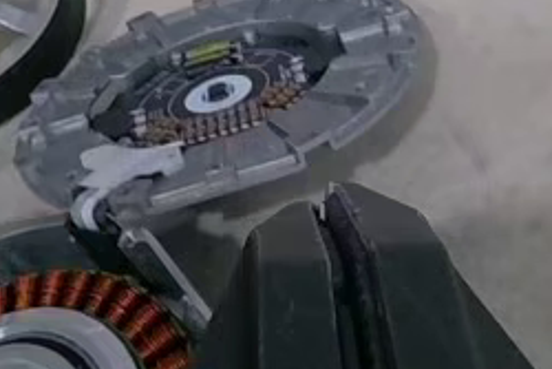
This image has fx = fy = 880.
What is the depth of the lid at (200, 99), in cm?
17.9
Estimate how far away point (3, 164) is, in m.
0.224
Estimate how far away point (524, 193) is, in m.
0.155
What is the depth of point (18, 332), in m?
0.156
